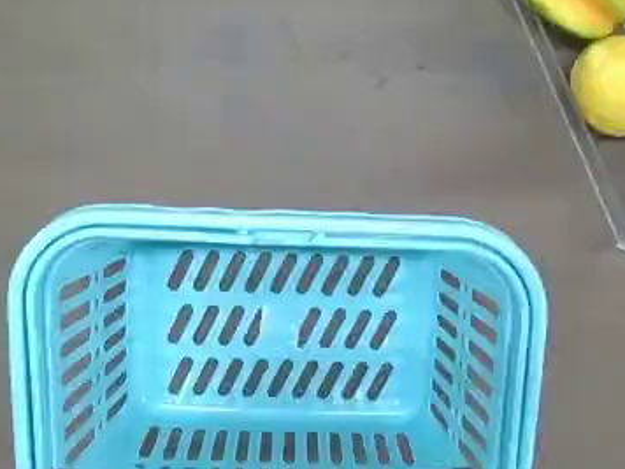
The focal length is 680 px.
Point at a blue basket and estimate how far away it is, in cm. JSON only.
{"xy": [258, 369], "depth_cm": 59.7}
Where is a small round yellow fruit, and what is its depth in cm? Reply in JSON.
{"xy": [617, 79], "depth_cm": 49.6}
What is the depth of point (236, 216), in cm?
39.5
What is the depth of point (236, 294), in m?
0.583
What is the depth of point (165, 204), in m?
0.571
